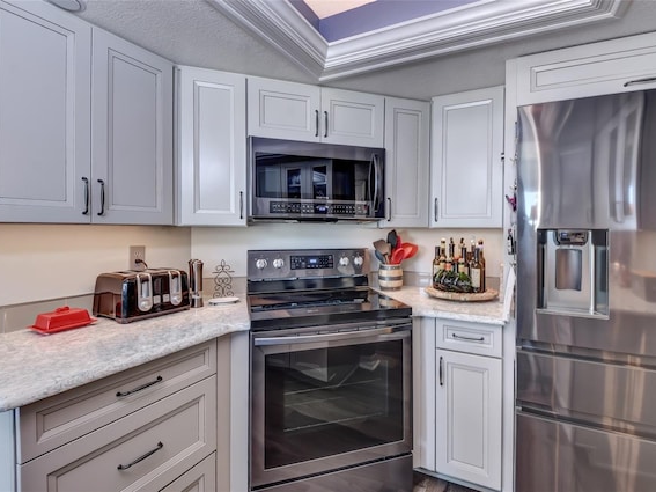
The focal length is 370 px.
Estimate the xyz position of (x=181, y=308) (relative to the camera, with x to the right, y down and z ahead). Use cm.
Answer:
(-68, 29, 173)

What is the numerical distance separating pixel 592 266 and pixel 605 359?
38cm

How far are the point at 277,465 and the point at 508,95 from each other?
6.55ft

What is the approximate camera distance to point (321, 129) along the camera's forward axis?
6.89 ft

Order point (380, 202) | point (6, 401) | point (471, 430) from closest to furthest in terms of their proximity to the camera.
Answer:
point (6, 401) < point (471, 430) < point (380, 202)

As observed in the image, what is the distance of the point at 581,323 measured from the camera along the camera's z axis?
4.93ft

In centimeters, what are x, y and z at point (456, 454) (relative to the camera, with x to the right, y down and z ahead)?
(64, 104, 184)

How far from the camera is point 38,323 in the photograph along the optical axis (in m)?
1.34

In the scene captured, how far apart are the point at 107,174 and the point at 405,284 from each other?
6.24 feet

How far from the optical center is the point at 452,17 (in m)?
1.54

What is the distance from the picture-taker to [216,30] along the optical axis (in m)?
1.54

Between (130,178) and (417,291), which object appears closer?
(130,178)

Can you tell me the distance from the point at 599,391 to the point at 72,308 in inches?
86.5

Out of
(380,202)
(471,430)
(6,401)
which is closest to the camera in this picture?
(6,401)

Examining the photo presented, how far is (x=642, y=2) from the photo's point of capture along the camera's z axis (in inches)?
51.9

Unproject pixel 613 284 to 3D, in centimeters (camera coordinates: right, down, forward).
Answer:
(114, 15, 145)

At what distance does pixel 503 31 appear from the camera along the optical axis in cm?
153

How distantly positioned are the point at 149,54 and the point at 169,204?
0.66 meters

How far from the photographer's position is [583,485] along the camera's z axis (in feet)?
4.99

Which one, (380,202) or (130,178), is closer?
(130,178)

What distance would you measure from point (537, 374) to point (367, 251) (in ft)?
3.89

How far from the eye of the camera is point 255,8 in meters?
1.42

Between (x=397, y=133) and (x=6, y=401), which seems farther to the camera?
(x=397, y=133)
